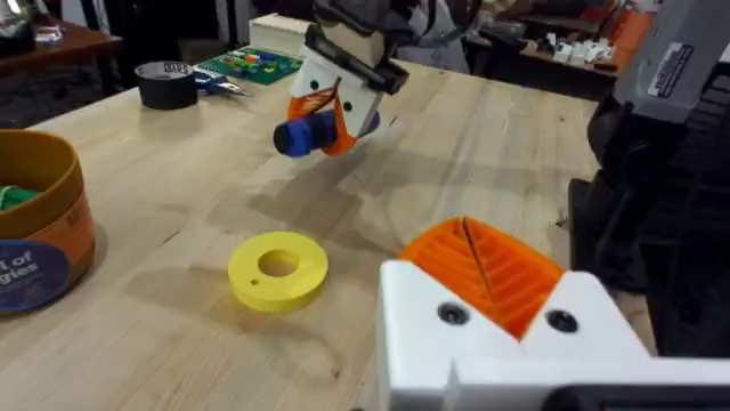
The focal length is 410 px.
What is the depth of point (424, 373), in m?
0.096
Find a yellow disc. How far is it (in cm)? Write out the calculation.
Position in the image: (277, 264)
Endpoints: (228, 271), (326, 271)
Size in the image = 326 - 228 = 98 px
Actual size: about 8.5 cm
Distance = focal length * actual size / size in the image = 410 * 8.5 / 98 = 35.6 cm
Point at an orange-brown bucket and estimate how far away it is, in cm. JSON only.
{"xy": [47, 226], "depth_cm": 29.9}
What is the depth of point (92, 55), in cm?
118.1
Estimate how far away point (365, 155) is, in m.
0.585
